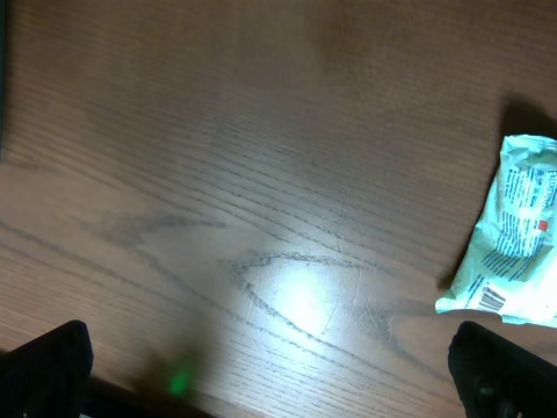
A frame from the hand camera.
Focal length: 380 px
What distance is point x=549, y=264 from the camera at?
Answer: 8.5 in
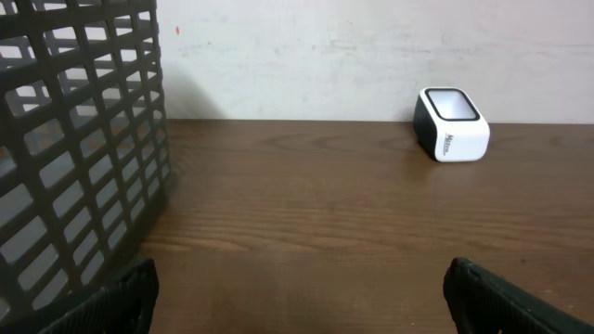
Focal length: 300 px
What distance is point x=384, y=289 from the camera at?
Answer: 11.3 in
